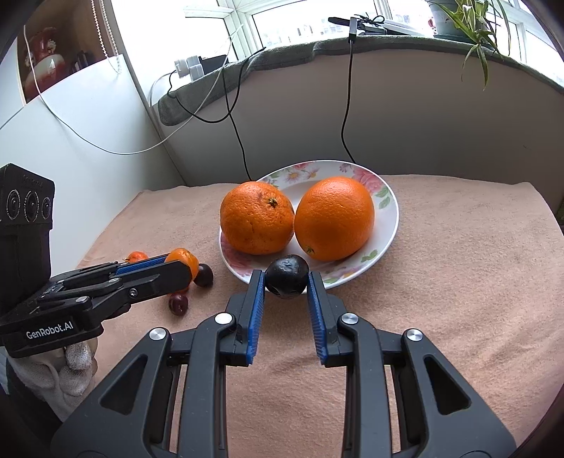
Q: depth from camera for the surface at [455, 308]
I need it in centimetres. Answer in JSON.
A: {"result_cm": 12.1}
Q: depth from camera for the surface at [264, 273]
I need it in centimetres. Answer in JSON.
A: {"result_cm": 11.8}
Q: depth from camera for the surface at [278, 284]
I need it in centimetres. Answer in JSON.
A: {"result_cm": 11.1}
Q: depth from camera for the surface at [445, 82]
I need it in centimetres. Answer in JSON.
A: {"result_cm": 23.2}
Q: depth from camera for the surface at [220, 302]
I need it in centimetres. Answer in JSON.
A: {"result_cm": 19.4}
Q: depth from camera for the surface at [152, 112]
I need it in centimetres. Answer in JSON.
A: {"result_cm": 45.8}
